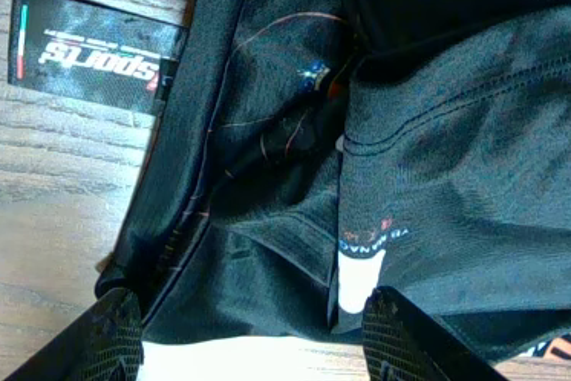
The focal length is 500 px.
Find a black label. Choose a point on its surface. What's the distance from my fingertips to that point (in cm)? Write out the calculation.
Where the fingertips would meet: pixel (248, 312), depth ≈ 9.5 cm
Black label: pixel (91, 51), depth ≈ 14.3 cm
Forward = object depth - fingertip depth = 14.3 - 9.5 = 4.8 cm
Right of the fingertips ≈ -4.6 cm
Down from the fingertips ≈ -5.8 cm
Distance = √(forward² + right² + down²) = √(4.8² + (-4.6)² + (-5.8)²) = 8.8 cm
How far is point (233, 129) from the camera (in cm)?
15.5
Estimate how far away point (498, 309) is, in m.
0.20
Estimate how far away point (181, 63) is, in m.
0.14
